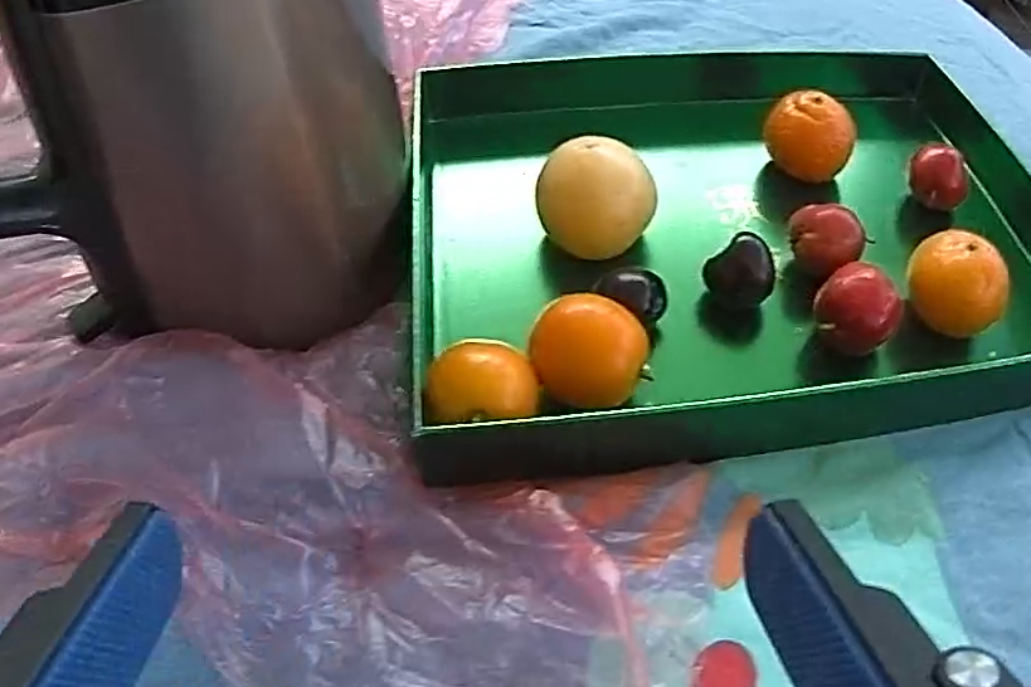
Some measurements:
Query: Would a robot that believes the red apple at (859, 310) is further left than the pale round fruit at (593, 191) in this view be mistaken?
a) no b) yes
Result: b) yes
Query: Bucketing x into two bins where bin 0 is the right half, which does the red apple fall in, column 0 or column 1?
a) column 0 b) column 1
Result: a) column 0
